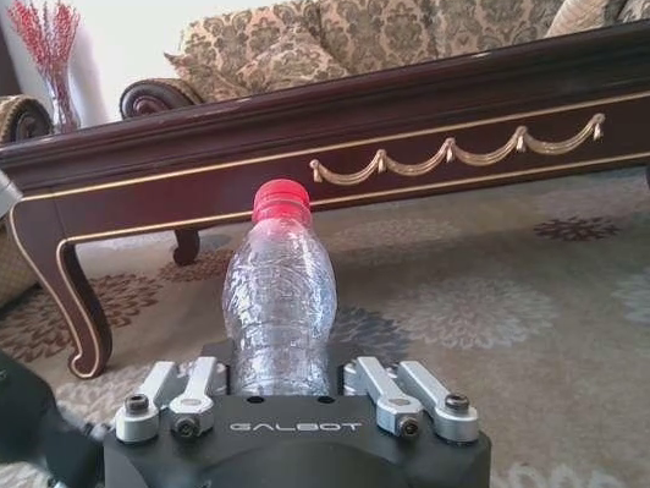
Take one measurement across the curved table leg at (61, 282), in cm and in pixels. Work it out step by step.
True span ≈ 39.1 cm
Edges: (26, 202), (101, 372)
Span in pixels = √((101 − 26)² + (372 − 202)²) = 186 px
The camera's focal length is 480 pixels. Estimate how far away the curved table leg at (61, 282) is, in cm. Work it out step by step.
Depth = focal length × true span ÷ span in pixels = 480 × 39.1 ÷ 186 = 100.9 cm
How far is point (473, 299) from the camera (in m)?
1.05
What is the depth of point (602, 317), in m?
0.89
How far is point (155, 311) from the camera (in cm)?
131.8
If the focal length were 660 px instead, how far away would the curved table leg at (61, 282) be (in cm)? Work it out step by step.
Depth = focal length × true span ÷ span in pixels = 660 × 39.1 ÷ 186 = 138.7 cm
